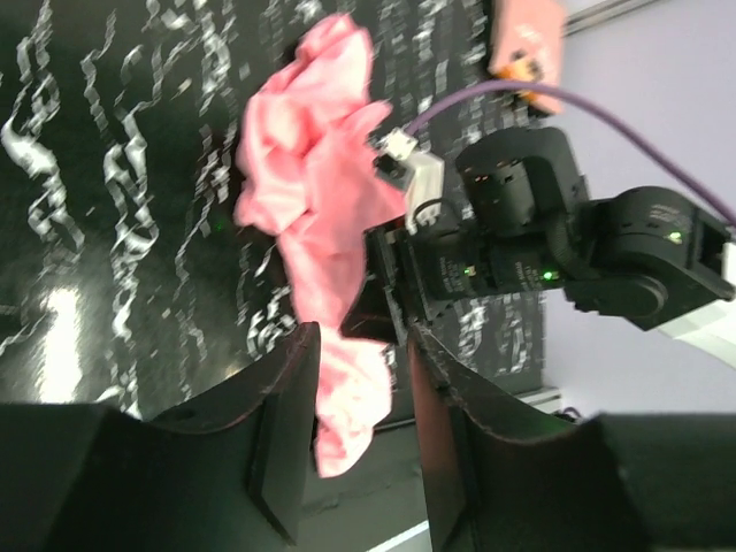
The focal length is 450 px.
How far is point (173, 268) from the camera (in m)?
0.33
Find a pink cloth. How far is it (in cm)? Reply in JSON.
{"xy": [313, 192], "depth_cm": 37.4}
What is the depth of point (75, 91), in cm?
28.9
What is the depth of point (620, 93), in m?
0.84
